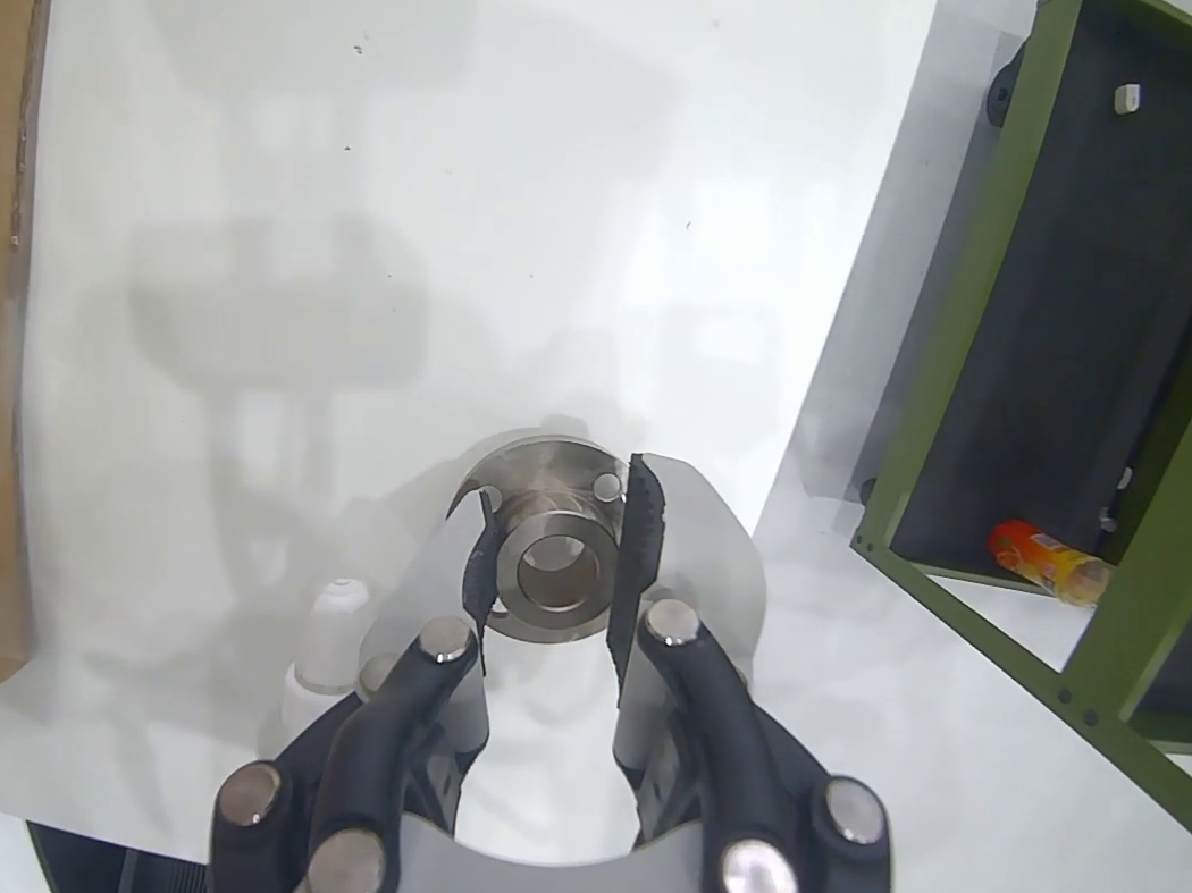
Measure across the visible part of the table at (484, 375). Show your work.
Actual size ≈ 20.6 cm
Endpoints: (28, 288), (790, 434)
Apparent size = √((790 - 28)² + (434 - 288)²) = 776 px
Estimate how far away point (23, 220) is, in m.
0.127
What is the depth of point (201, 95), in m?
0.120
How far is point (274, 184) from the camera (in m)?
0.128
